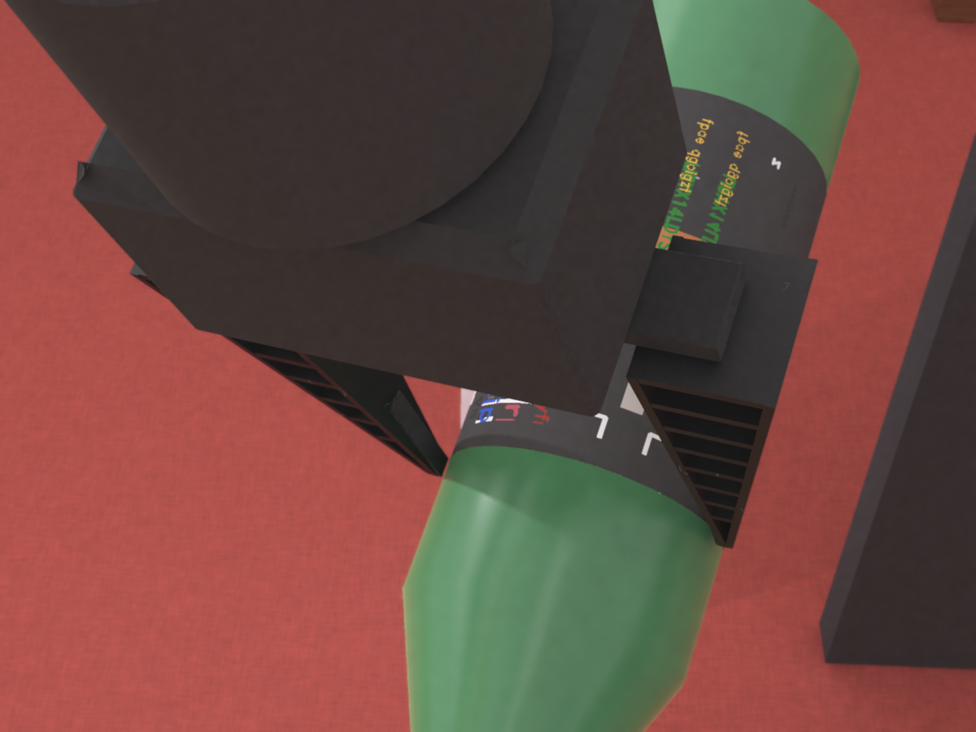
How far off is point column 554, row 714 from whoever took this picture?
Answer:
Roughly 13.4 inches
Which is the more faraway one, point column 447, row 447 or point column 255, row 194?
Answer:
Point column 447, row 447
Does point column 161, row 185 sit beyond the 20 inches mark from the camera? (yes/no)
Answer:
No
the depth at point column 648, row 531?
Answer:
Roughly 13.7 inches
